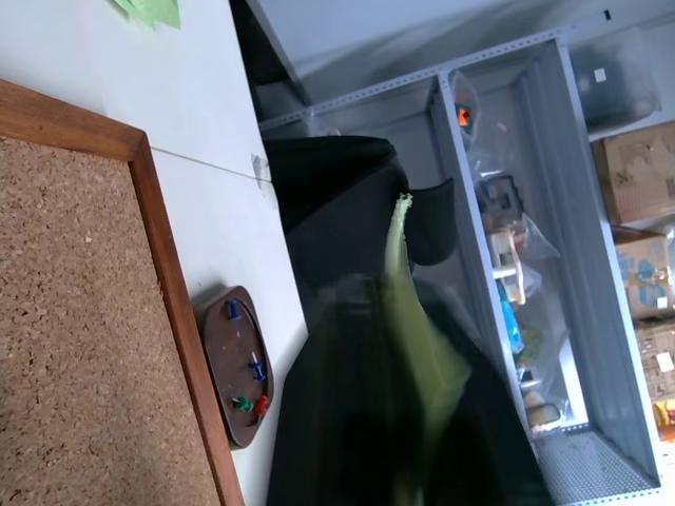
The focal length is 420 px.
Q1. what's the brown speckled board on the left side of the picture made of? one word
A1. cork

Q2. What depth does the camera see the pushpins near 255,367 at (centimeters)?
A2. 31.1 centimetres.

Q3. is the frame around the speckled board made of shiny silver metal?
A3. no, it's brown wood

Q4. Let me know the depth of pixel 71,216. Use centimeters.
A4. 15.7 centimetres.

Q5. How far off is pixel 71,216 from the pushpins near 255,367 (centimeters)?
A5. 18.6 centimetres.

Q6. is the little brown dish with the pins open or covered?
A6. it's open, with the pins showing inside.

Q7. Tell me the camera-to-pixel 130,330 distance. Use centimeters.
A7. 17.8 centimetres.

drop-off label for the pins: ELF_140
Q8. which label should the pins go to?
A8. they go to ELF_140

